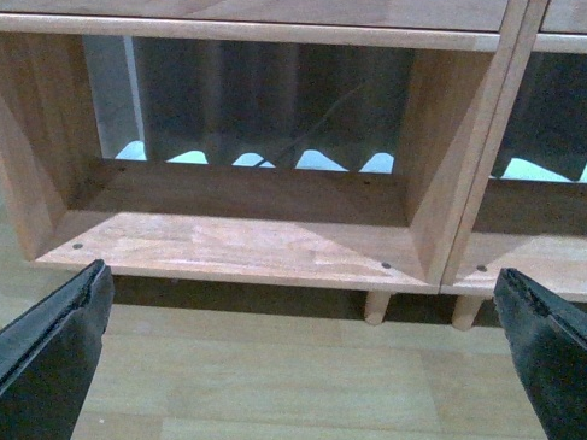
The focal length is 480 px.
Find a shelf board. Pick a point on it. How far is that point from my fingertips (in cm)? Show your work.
Where the fingertips would meet: pixel (301, 283), depth ≈ 10.2 cm
Shelf board: pixel (189, 222), depth ≈ 77.3 cm
Ahead = object depth - fingertip depth = 77.3 - 10.2 = 67.1 cm
Right of the fingertips ≈ -12.1 cm
Down from the fingertips ≈ 4.4 cm
Total distance = √(ahead² + right² + down²) = √(67.1² + (-12.1)² + 4.4²) = 68.3 cm
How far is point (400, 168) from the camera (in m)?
0.80
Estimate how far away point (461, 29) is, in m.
0.45
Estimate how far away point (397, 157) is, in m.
0.83
